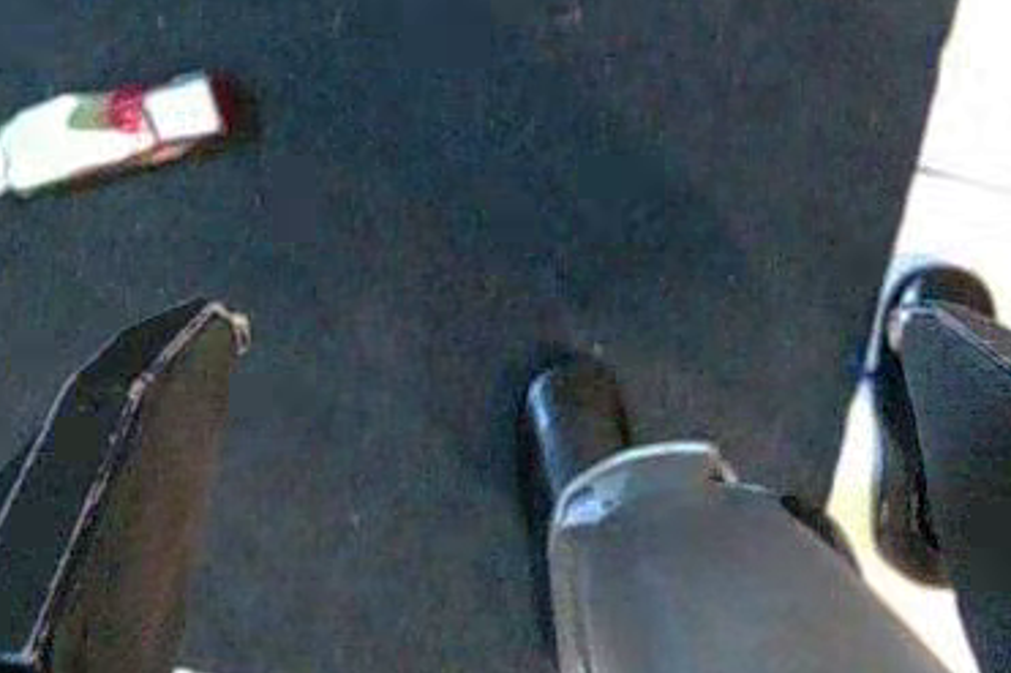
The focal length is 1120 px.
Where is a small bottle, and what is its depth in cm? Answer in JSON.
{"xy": [80, 132], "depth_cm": 61.7}
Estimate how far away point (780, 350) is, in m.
0.67
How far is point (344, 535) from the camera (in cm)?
66.3
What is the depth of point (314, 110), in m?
0.65
